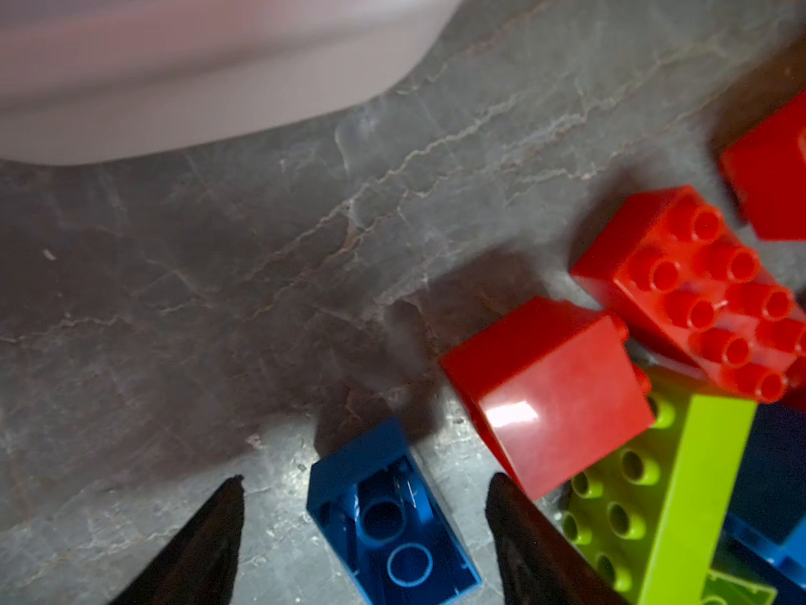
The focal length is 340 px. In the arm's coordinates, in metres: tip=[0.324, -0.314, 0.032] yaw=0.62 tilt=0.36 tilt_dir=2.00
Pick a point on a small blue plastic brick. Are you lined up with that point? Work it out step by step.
Small blue plastic brick: at (371, 505)
Going straight down, the gripper lands at: (363, 494)
Gap right in the image ≈ 0.003 m
Gap up in the image ≈ -0.003 m
Image right, in the arm's axes = (cos(yaw), sin(yaw)) = (cos(0.62), sin(0.62)) = (0.814, 0.581)
Image up, in the arm's axes = (-sin(yaw), cos(yaw)) = (-0.581, 0.814)
Move = gap right × image right + gap up × image up = 0.003 × (0.814, 0.581) + (-0.003) × (-0.581, 0.814) = (0.004, -0.001) m
Target = tip + move = (0.324, -0.314) + (0.004, -0.001) = (0.328, -0.315) m
Length of the move = √(0.004² + (-0.001)²) = 0.004 m
Lined up (within 0.02 m)? 0.004 < 0.02, so yes
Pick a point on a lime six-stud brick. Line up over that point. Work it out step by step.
Lime six-stud brick: at (650, 498)
Going straight down, the gripper lands at: (363, 494)
Gap right in the image ≈ 0.080 m
Gap up in the image ≈ -0.002 m
Image right, in the arm's axes = (cos(yaw), sin(yaw)) = (cos(0.62), sin(0.62)) = (0.814, 0.581)
Image up, in the arm's axes = (-sin(yaw), cos(yaw)) = (-0.581, 0.814)
Move = gap right × image right + gap up × image up = 0.080 × (0.814, 0.581) + (-0.002) × (-0.581, 0.814) = (0.066, 0.045) m
Target = tip + move = (0.324, -0.314) + (0.066, 0.045) = (0.390, -0.269) m
Length of the move = √(0.066² + 0.045²) = 0.080 m
Lined up before the move (within 0.02 m)? 0.080 ≥ 0.02, so no
